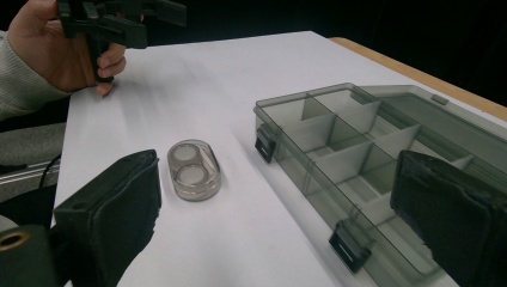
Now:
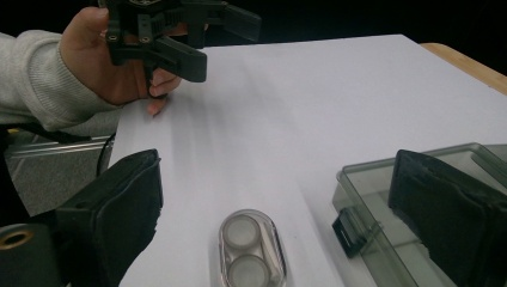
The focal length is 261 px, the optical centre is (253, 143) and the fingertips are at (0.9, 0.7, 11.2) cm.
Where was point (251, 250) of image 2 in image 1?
[193, 161]
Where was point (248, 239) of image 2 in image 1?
[190, 156]
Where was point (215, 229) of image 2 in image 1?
[164, 155]
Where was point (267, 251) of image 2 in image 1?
[205, 161]
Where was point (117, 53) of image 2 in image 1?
[70, 27]
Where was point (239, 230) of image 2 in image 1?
[183, 152]
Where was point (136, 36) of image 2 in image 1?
[84, 16]
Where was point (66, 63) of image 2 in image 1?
[15, 50]
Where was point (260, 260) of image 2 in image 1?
[199, 165]
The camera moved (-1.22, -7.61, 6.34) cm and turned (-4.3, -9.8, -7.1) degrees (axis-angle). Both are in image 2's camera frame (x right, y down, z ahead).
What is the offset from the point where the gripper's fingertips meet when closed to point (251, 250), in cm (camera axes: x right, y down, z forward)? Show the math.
Same point in image 1: (193, 161)
Lens distortion: small
Corrected for the turn = (193, 161) rotated by (4.3, 9.8, 7.1) degrees = (238, 137)
Disparity in y = 137 - 250 = -113 px
Pixels from centre = 137 - 143 = -6 px
Depth = (focal length · move down - pixels from centre · move ahead) / disparity = (261 · (-7.61) - (-6) · 6.34) / (-113) = (-1986.21 - (-38.04)) / (-113) = -1948.17 / (-113) = 17.2 cm
Right of the camera = (x - centre x) · depth / focal length = (251 - 253) · 17.2 / 261 = -0.1 cm
Down from the camera = (y - centre y) · depth / focal length = (250 - 143) · 17.2 / 261 = 7.1 cm
Offset = (right, down, depth) - fingertips = (-0.1, 7.1, 17.2) - (0.9, 0.7, 11.2) = (-1.0, 6.4, 6.0) cm
Between the fingers? no
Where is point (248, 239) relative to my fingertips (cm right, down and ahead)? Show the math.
Same point in image 1: (190, 156)
Lens distortion: small
Corrected for the turn = (190, 156) rotated by (4.3, 9.8, 7.1) degrees = (236, 131)
Disparity in y = 131 - 239 = -108 px
Pixels from centre = 131 - 143 = -12 px
Depth = (focal length · move down - pixels from centre · move ahead) / disparity = (261 · (-7.61) - (-12) · 6.34) / (-108) = (-1986.21 - (-76.08)) / (-108) = -1910.13 / (-108) = 17.7 cm
Right of the camera = (x - centre x) · depth / focal length = (248 - 253) · 17.7 / 261 = -0.3 cm
Down from the camera = (y - centre y) · depth / focal length = (239 - 143) · 17.7 / 261 = 6.5 cm
Offset = (right, down, depth) - fingertips = (-0.3, 6.5, 17.7) - (0.9, 0.7, 11.2) = (-1.2, 5.8, 6.5) cm
Between the fingers? no
